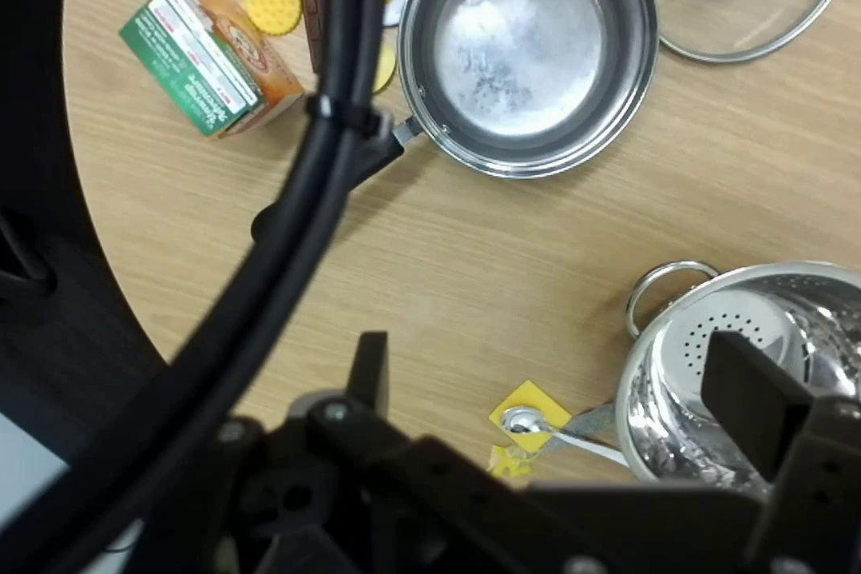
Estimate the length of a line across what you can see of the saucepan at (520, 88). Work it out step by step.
Physical size ≈ 17.3 cm
Opposite edges: (402, 88), (647, 88)
Size in pixels = 647 - 402 = 245 px
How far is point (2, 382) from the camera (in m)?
1.49
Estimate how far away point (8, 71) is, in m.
0.76
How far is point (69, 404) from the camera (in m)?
1.50
